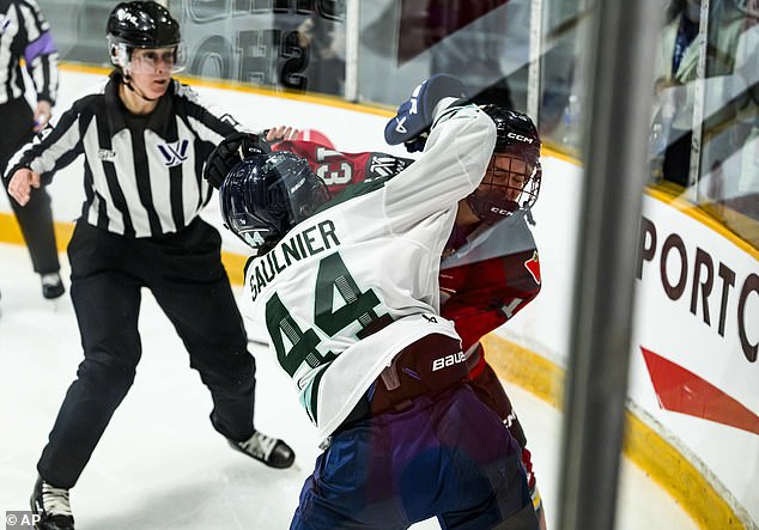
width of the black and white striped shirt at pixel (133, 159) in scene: 0.6 metres.
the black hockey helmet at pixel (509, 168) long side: 0.3 metres.
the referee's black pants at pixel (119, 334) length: 1.0 metres.
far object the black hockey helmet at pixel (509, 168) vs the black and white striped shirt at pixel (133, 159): The black and white striped shirt.
